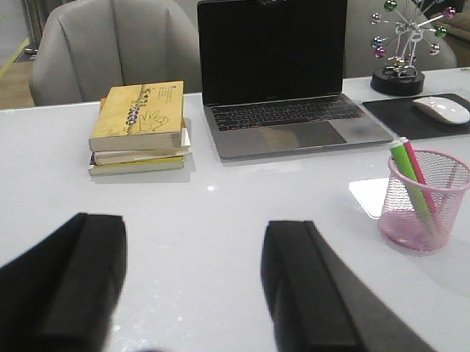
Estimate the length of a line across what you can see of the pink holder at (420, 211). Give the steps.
True span ≈ 12.3 cm
Opposite edges: (416, 250), (433, 150)
Span in pixels = √((433 - 416)² + (250 - 150)²) = 101 px
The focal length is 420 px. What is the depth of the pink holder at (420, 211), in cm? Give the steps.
Depth = focal length · true span / span in pixels = 420 · 12.3 / 101 = 51.1 cm
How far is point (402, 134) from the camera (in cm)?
75.1
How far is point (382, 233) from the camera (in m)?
0.54
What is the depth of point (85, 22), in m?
1.13
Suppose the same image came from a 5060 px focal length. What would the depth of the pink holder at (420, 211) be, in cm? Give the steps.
Depth = focal length · true span / span in pixels = 5060 · 12.3 / 101 = 616.2 cm
